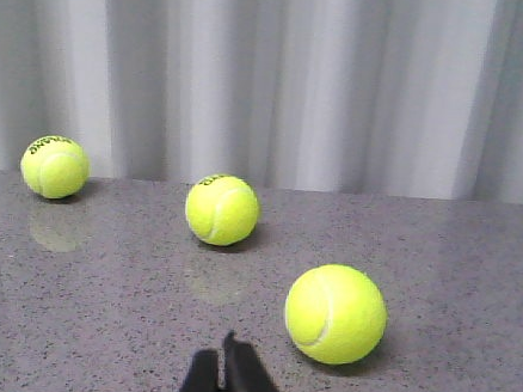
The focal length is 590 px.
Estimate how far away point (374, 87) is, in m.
0.667
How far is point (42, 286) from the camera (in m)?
0.485
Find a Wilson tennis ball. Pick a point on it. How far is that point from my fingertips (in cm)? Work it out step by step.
Where the fingertips would meet: at (229, 390), depth: about 11.7 cm
Wilson tennis ball: at (55, 164), depth: about 60.3 cm
Ahead = object depth - fingertip depth = 60.3 - 11.7 = 48.6 cm
Right of the fingertips: about -16.6 cm
Down from the fingertips: about -9.8 cm
Total distance = sqrt(ahead^2 + right^2 + down^2) = sqrt(48.6^2 + (-16.6)^2 + (-9.8)^2) = 52.3 cm
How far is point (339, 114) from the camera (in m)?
0.660
